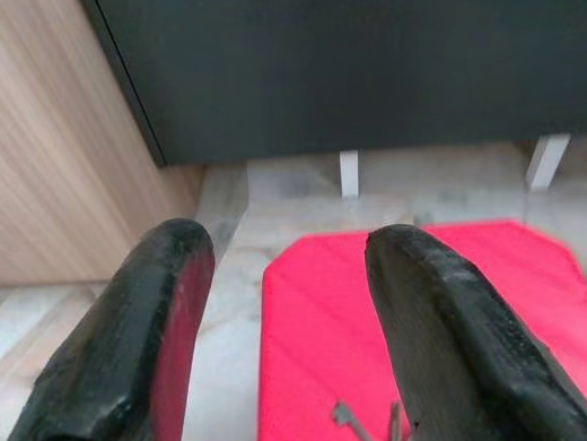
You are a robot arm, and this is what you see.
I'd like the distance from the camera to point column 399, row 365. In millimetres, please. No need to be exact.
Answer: 88 mm
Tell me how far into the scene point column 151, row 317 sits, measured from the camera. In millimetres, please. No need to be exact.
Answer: 63 mm
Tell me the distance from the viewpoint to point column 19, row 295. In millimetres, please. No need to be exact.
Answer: 986 mm
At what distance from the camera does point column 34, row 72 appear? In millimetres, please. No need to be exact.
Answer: 542 mm
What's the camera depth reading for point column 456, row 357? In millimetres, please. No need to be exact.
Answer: 63 mm
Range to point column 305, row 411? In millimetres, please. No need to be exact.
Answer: 335 mm
